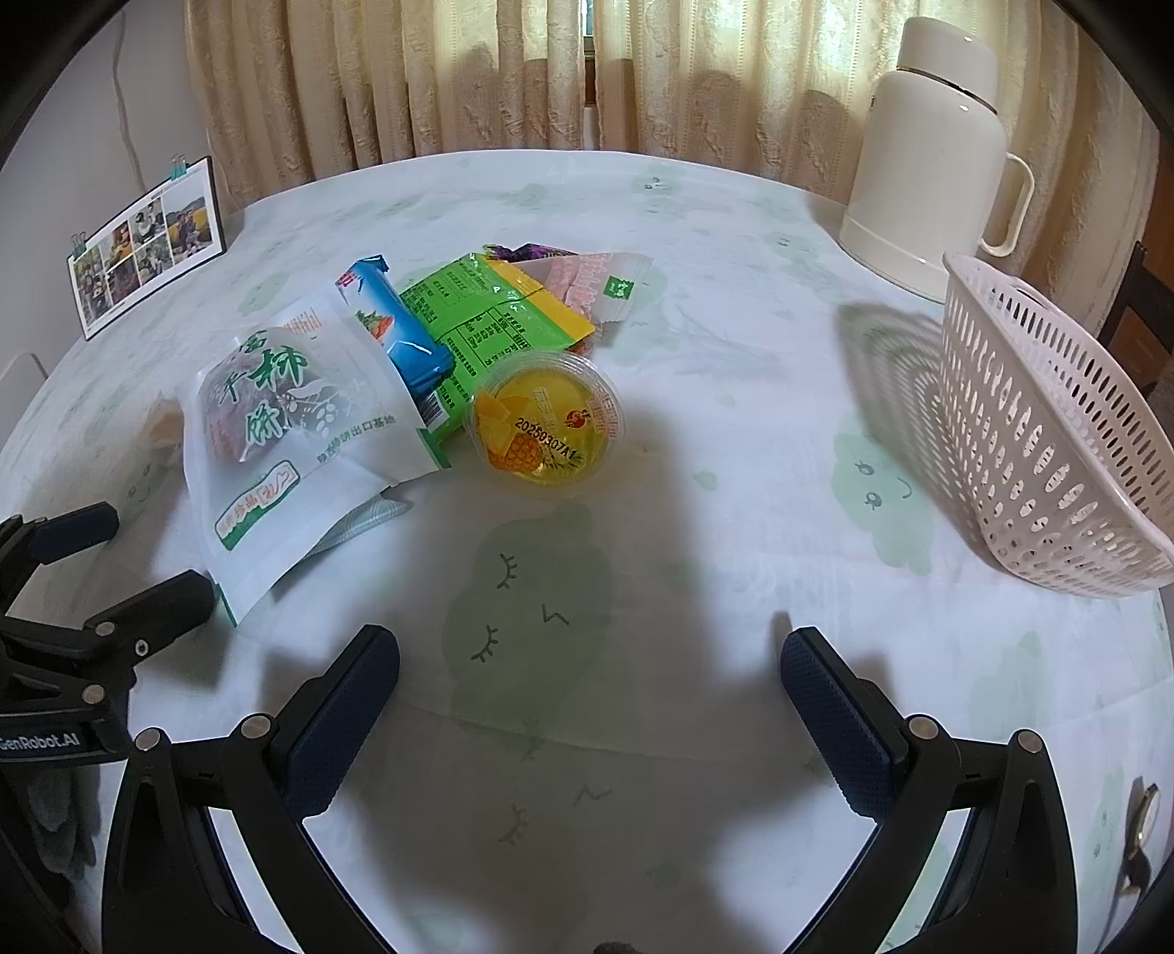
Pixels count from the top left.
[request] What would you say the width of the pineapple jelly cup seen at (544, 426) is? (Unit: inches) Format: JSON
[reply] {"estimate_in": 1.6}
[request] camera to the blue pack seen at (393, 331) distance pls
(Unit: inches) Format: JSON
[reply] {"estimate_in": 5.3}
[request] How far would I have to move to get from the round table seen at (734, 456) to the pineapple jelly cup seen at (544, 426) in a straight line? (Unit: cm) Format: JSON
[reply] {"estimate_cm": 6.8}
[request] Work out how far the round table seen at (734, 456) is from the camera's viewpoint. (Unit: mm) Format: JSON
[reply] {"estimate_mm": 152}
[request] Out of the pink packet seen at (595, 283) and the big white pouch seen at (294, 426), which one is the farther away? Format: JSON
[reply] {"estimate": "pink packet"}
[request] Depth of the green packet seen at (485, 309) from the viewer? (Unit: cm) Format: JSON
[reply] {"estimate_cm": 15.6}
